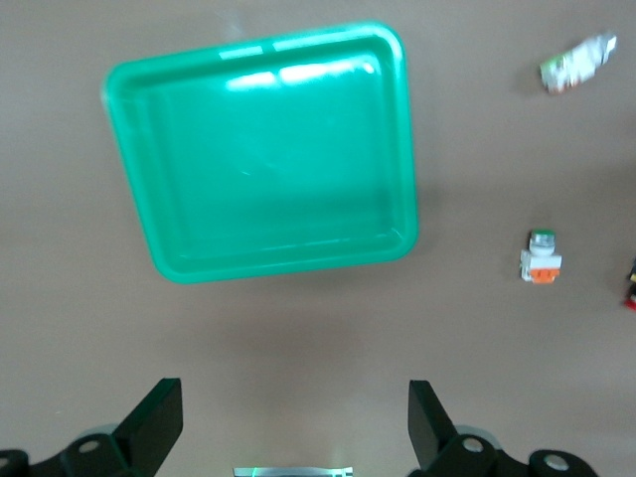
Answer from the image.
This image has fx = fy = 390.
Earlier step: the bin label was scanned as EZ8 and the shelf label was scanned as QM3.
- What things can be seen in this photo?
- A green tray, a few small objects on a greyish surface, a strip at the bottom edge, and two black gripper fingers.
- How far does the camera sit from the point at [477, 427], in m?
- About 0.586 metres.
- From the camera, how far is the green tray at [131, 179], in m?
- About 0.452 metres.
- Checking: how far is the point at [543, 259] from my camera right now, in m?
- About 0.470 metres.
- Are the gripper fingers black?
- Yes, they're black.
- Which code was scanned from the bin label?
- EZ8
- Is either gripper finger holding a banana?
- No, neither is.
